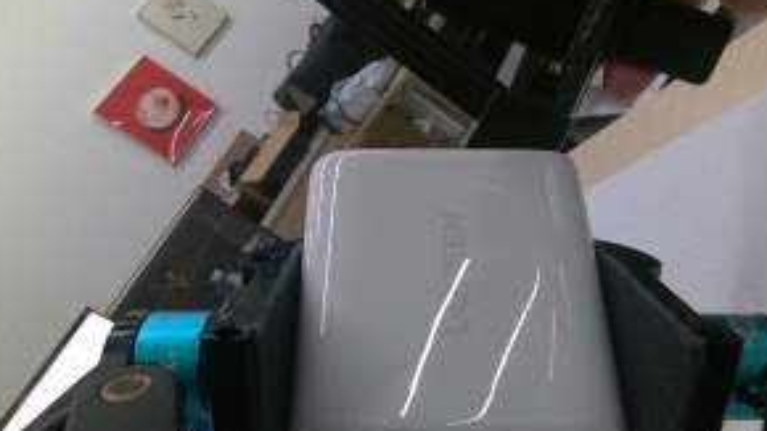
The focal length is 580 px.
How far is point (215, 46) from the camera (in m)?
3.482
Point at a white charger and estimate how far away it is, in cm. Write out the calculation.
Position in the image: (458, 368)
Opposite edges: (297, 362), (612, 362)
Size in the image = 612 - 297 = 315 px
Physical size: about 4.8 cm
Distance = focal length * physical size / size in the image = 580 * 4.8 / 315 = 8.8 cm
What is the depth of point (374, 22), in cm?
130.6
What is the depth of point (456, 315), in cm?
9.1
